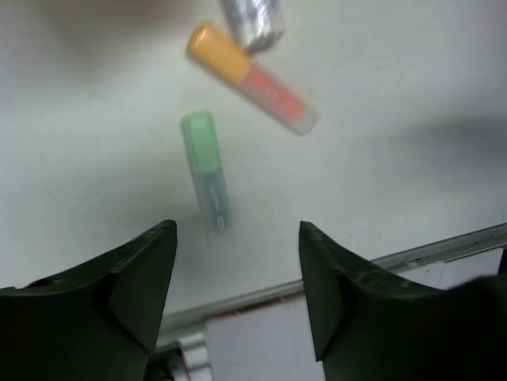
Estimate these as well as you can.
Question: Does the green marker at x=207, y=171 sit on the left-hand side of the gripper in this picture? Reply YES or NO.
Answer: YES.

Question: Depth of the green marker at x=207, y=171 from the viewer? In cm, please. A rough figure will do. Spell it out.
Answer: Twenty-five centimetres.

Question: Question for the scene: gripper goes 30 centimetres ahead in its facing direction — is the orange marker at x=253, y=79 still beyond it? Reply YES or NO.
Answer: NO.

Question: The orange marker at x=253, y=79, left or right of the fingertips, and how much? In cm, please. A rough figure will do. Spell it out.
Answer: One centimetre to the right.

